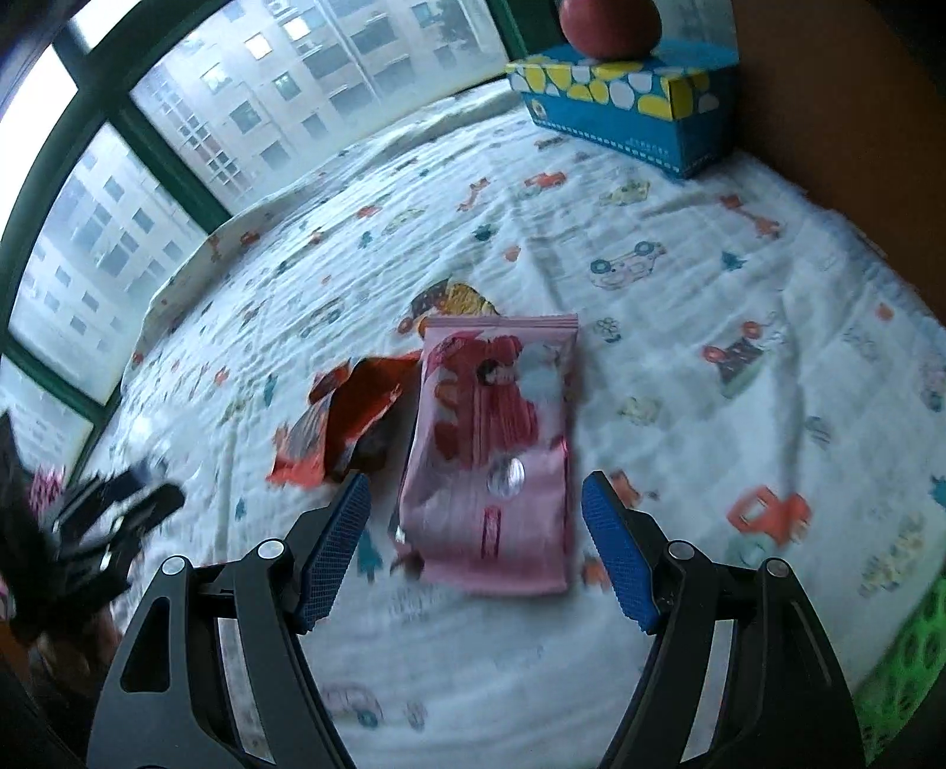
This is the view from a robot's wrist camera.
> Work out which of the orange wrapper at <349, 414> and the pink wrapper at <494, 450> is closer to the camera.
the pink wrapper
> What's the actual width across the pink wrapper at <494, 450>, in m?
around 0.069 meters
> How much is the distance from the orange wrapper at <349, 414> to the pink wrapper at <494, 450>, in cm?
around 7.9 centimeters
